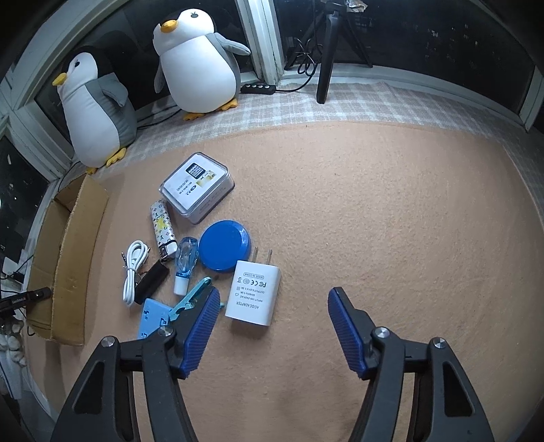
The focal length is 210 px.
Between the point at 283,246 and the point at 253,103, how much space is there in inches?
10.77

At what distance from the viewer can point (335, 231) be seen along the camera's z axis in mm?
190

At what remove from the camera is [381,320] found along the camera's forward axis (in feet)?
0.489

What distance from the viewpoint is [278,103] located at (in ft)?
0.982

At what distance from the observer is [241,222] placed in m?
0.210

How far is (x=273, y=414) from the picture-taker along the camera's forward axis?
0.129 meters

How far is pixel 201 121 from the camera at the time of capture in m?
0.317

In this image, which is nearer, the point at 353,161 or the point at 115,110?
the point at 353,161

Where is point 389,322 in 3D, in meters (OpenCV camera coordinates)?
(0.098, 0.073, 0.147)

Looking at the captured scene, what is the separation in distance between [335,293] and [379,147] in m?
0.212

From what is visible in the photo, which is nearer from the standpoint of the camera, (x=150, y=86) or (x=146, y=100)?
(x=150, y=86)

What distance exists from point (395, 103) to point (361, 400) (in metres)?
0.422

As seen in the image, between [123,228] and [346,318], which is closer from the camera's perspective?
[346,318]

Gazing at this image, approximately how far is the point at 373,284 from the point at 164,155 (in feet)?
1.117

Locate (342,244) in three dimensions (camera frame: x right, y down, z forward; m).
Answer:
(0.063, 0.008, 0.183)

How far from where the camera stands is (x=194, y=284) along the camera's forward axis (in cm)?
19.0

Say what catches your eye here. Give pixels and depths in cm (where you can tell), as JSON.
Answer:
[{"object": "tripod", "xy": [326, 51]}, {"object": "worktop", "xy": [391, 204], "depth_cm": 19.1}, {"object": "checked cloth", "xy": [374, 102], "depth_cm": 27.3}]

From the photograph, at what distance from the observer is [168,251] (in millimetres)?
200
